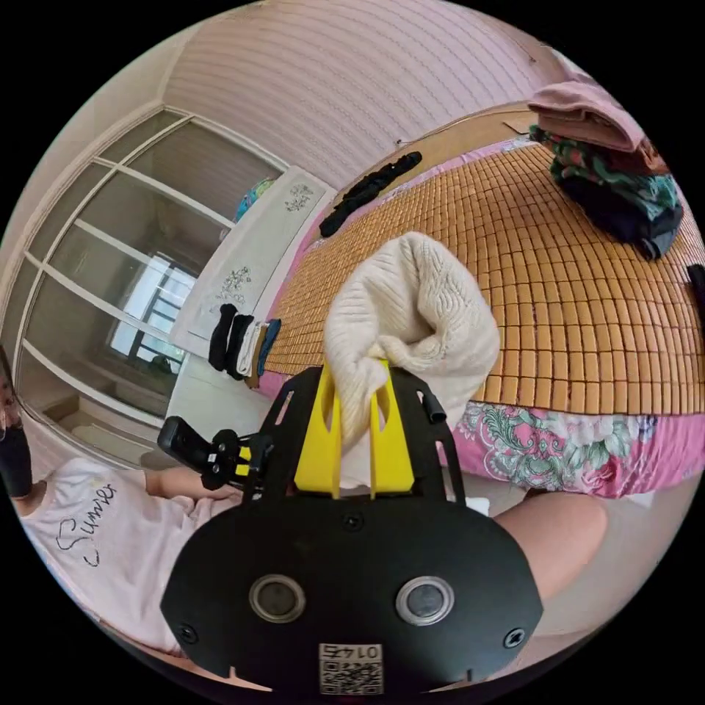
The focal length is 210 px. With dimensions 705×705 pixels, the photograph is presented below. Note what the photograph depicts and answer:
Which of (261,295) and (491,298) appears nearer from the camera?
(491,298)

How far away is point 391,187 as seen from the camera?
29.69 inches

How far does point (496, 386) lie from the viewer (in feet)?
0.773

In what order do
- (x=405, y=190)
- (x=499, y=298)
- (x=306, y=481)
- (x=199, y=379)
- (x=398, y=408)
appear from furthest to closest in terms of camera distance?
(x=199, y=379) → (x=405, y=190) → (x=499, y=298) → (x=398, y=408) → (x=306, y=481)

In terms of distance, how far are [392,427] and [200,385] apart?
1378 mm

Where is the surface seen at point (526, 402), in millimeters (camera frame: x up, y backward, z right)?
(-52, -199, 215)

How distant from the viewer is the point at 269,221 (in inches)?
45.94

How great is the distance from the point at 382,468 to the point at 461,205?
0.606m

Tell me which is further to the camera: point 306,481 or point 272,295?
point 272,295

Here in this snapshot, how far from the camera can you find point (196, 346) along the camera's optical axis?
968 millimetres

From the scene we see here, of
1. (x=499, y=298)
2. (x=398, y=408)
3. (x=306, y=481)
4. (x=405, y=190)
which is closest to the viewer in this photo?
(x=306, y=481)

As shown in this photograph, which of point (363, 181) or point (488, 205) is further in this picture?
point (363, 181)

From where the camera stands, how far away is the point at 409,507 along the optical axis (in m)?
0.047

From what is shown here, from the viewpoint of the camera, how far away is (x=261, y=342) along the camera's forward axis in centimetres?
90.3

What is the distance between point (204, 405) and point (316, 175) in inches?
78.67

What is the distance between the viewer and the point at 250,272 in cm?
112.8

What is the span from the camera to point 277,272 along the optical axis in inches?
48.57

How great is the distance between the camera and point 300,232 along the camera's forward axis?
4.281 feet

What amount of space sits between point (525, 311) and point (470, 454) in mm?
219

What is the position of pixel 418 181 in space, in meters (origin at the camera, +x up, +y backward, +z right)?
(0.708, -0.605, 0.255)

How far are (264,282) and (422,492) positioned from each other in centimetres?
138.4

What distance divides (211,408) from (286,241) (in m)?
1.216

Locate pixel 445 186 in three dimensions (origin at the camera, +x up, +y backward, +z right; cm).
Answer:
(54.4, -46.7, 28.7)
